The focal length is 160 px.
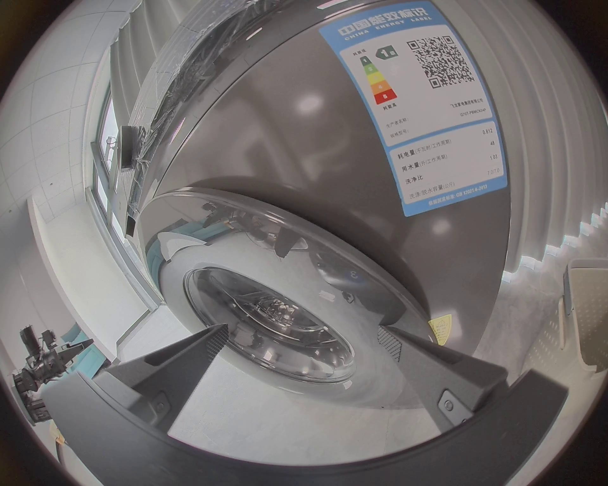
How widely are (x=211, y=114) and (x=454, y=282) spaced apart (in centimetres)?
19.7

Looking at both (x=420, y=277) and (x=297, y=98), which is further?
(x=420, y=277)

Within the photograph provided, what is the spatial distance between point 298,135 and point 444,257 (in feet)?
0.36

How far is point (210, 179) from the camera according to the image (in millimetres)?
107

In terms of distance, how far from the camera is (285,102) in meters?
0.07

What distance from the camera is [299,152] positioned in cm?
8.2

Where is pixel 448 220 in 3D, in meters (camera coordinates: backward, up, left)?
(-0.072, 0.013, -0.079)

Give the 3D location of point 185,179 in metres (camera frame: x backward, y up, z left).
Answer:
(-0.114, 0.053, 0.100)

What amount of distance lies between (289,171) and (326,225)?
3.8 centimetres

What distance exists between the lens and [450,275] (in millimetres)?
85

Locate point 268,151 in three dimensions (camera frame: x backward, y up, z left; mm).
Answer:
(-86, 53, 21)

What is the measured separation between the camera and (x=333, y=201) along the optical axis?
8.9 cm

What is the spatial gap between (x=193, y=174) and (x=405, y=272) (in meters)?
0.17

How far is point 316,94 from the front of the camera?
65 mm

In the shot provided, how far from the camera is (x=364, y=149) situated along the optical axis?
0.07 metres

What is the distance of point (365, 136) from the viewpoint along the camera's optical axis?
6.8 cm

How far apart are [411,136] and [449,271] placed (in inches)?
3.34

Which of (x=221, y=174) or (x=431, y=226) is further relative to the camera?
(x=221, y=174)

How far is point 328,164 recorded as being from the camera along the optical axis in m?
0.08

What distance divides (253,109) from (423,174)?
9.8 centimetres
